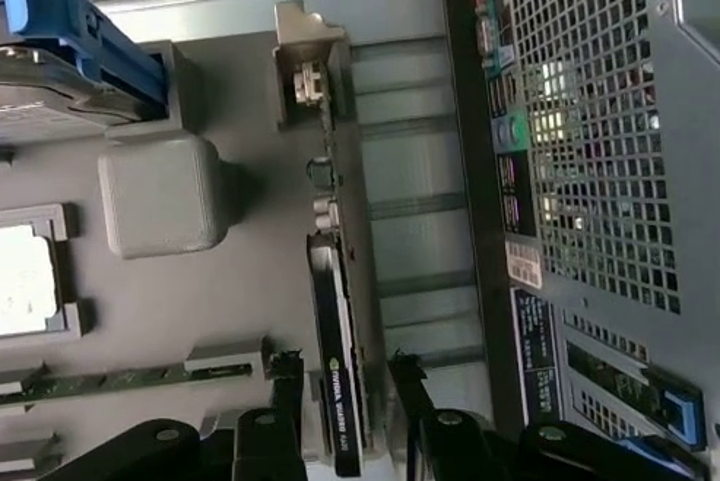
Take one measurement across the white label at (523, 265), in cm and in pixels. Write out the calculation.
Actual size: about 1.8 cm
Edges: (522, 245), (525, 284)
Size in the image = sqrt((525 - 522)^2 + (284 - 245)^2) = 39 px
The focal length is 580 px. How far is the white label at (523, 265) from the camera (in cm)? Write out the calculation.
Distance from the camera = focal length * actual size / size in the image = 580 * 1.8 / 39 = 26.8 cm
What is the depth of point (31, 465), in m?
0.261
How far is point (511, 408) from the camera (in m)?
0.279
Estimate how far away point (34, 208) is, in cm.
27.0
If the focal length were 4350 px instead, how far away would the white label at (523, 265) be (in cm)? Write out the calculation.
Distance from the camera = focal length * actual size / size in the image = 4350 * 1.8 / 39 = 200.8 cm
